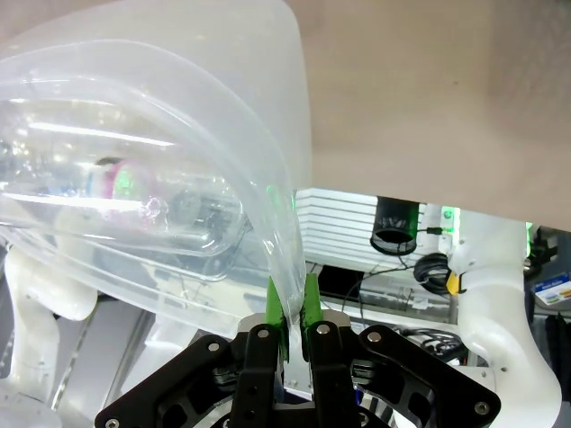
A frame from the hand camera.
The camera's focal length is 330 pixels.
depth excess of the surface at (356, 284) over the surface at (340, 122):
22.3 in
sensor-to-surface at (547, 334) distance:
70.1 in
camera proximity the surface at (367, 56) vs the surface at (512, 396):
The surface at (367, 56)
the surface at (470, 235) camera distance:
17.8 in
estimated depth of the surface at (408, 102):
10.3 in
measured distance the surface at (367, 56) to the surface at (512, 396):
16.6 in
true distance the surface at (408, 102) to the surface at (470, 235):
11.6 in
distance the surface at (340, 122) to the surface at (356, 284):
25.5 in
